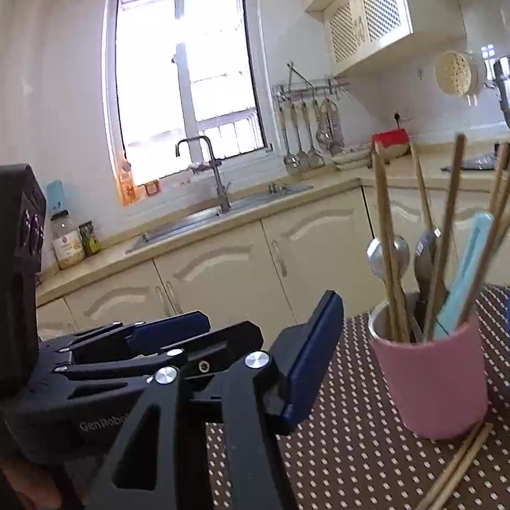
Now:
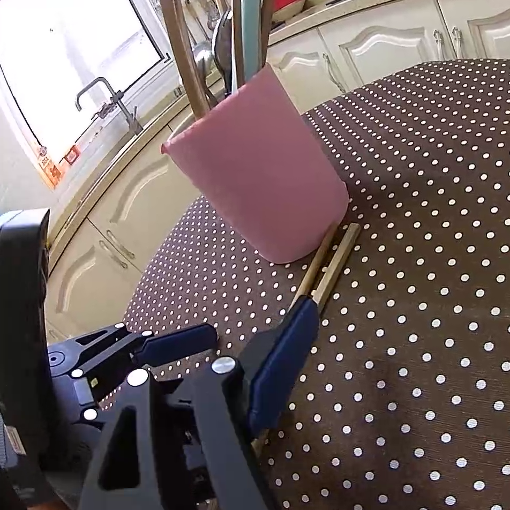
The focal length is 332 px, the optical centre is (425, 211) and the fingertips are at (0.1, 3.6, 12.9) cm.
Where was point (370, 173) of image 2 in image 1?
[507, 385]
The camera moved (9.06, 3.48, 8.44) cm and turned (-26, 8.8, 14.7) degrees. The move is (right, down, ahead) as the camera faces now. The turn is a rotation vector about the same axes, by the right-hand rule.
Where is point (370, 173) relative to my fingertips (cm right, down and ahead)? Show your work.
Match in image 1: (507, 385)
Lens distortion: too large to triangulate
Estimated depth ≈ 23.7 cm
Right of the camera = (x − centre x) × depth ÷ focal length = (370 − 425) × 23.7 ÷ 332 = -3.9 cm
Down from the camera = (y − centre y) × depth ÷ focal length = (173 − 211) × 23.7 ÷ 332 = -2.7 cm
From the fingertips = (right, down, depth) − fingertips = (-3.9, -2.7, 23.7) − (0.1, 3.6, 12.9) = (-4.0, -6.3, 10.8) cm
Between the fingers? no
